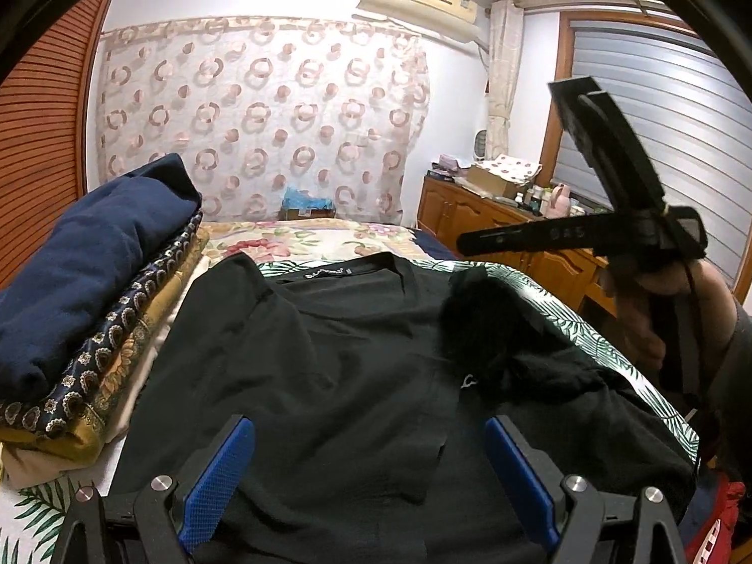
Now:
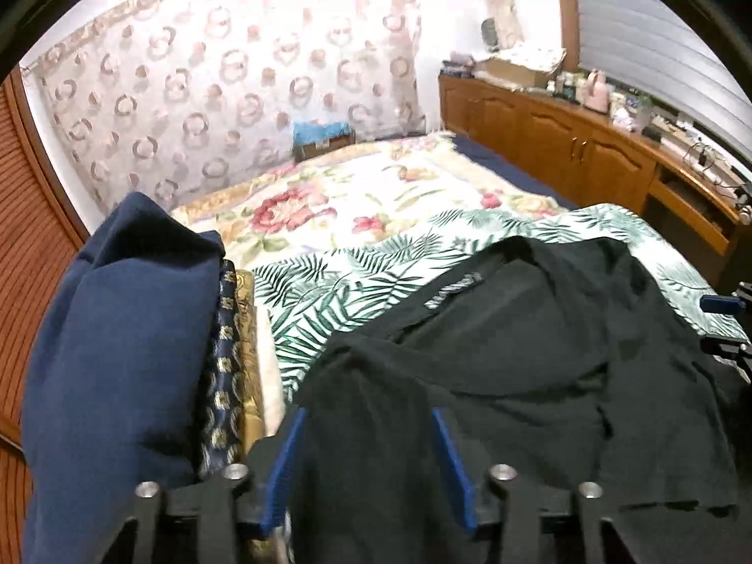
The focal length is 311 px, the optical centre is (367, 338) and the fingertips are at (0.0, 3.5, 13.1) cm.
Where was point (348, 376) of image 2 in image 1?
[235, 267]
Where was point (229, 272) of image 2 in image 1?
[198, 216]
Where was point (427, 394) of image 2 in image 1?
[280, 301]
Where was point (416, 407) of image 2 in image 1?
[268, 306]
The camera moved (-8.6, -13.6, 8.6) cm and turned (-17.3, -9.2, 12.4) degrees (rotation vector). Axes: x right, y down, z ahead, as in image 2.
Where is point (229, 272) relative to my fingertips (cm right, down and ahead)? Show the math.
In image 1: (198, 216)
Lens distortion: too large to triangulate
Depth ≈ 17.8 cm
Right of the camera ≈ -8.6 cm
Down from the camera ≈ -4.2 cm
From the fingertips = (right, down, depth) - fingertips = (-8.6, -4.2, 17.8) - (0.0, 3.5, 13.1) = (-8.6, -7.7, 4.7) cm
Between the fingers? no
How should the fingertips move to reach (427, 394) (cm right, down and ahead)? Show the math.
In image 1: (280, 301)
Lens distortion: small
Without the rotation = (280, 301) rotated by (17.3, 9.2, -12.4) degrees = (311, 219)
Shift in y = 219 - 394 = -175 px
Pixels from centre = 219 - 338 = -119 px
Depth = (focal length · move down - pixels from centre · move ahead) / shift = (311 · (-13.6) - (-119) · 8.6) / (-175) = (-4229.6 - (-1023.4)) / (-175) = -3206.2 / (-175) = 18.3 cm
Right of the camera ≈ 3.7 cm
Down from the camera ≈ 3.4 cm
From the fingertips = (right, down, depth) - fingertips = (3.7, 3.4, 18.3) - (0.0, 3.5, 13.1) = (3.7, -0.1, 5.2) cm
Between the fingers? no
